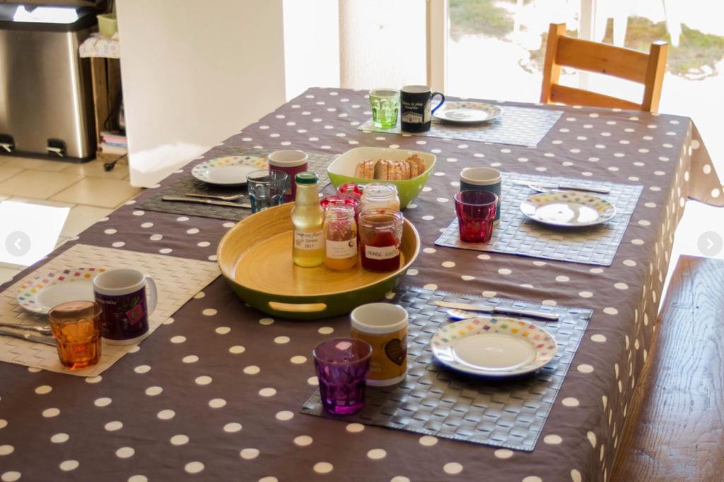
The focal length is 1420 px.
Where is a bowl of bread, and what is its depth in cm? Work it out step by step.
Pixel: (384, 170)
Opposite edges: (329, 166), (430, 173)
Apparent size = √((430 − 329)² + (173 − 166)²) = 101 px
Real size ≈ 19.8 cm
Depth = focal length × real size ÷ apparent size = 1420 × 19.8 ÷ 101 = 278.4 cm
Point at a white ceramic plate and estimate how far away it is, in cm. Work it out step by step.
Pixel: (493, 347)
Opposite edges: (432, 345), (556, 348)
Apparent size = √((556 − 432)² + (348 − 345)²) = 124 px
Real size ≈ 19.4 cm
Depth = focal length × real size ÷ apparent size = 1420 × 19.4 ÷ 124 = 222.2 cm
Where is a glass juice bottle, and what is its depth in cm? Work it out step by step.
Pixel: (307, 222)
Opposite edges: (306, 172), (308, 267)
Apparent size = √((308 − 306)² + (267 − 172)²) = 95 px
Real size ≈ 16.5 cm
Depth = focal length × real size ÷ apparent size = 1420 × 16.5 ÷ 95 = 246.6 cm
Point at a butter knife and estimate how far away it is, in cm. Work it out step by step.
Pixel: (500, 310)
Opposite edges: (434, 302), (559, 316)
Apparent size = √((559 − 434)² + (316 − 302)²) = 126 px
Real size ≈ 20.4 cm
Depth = focal length × real size ÷ apparent size = 1420 × 20.4 ÷ 126 = 229.9 cm
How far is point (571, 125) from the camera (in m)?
3.288
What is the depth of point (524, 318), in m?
2.308
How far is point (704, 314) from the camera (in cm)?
301.7
